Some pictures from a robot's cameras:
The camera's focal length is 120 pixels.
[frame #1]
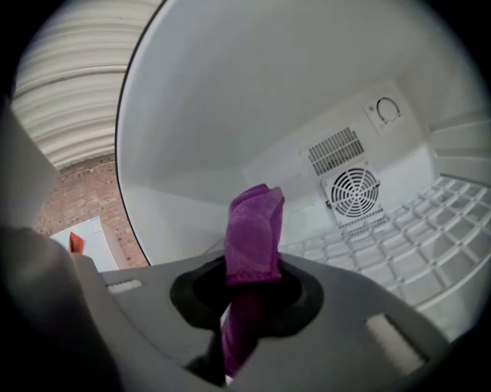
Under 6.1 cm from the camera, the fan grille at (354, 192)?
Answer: No.
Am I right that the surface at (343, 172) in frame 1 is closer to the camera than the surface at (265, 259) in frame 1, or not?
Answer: No.
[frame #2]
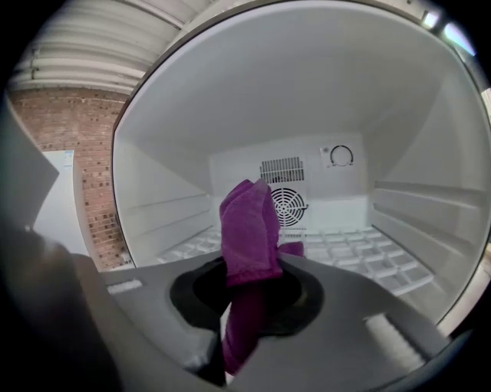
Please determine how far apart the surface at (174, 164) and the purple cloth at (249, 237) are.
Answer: 19.6 cm.
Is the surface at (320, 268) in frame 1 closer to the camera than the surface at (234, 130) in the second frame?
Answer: Yes.
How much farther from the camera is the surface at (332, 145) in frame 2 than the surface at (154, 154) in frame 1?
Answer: 10.5 cm.
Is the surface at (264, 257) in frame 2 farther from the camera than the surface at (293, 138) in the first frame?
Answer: No.
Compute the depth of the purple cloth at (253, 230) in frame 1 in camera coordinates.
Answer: 8.4 cm.
